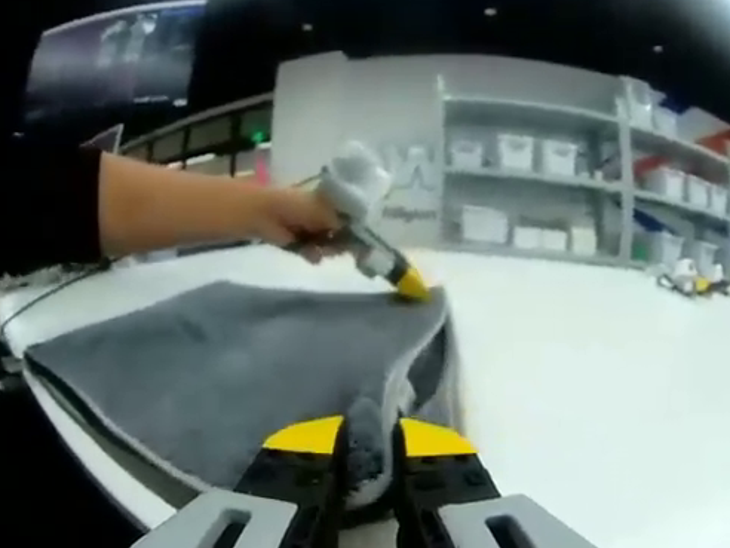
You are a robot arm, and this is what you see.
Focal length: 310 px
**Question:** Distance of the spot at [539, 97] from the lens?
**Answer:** It's roughly 250.3 centimetres from the lens.

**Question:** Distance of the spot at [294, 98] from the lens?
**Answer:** It's roughly 277.0 centimetres from the lens.

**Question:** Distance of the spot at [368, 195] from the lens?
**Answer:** It's roughly 32.3 centimetres from the lens.

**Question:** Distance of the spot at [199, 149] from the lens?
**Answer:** It's roughly 377.2 centimetres from the lens.

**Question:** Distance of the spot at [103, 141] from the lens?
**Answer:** It's roughly 56.0 centimetres from the lens.

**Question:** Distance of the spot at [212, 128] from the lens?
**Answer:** It's roughly 367.4 centimetres from the lens.

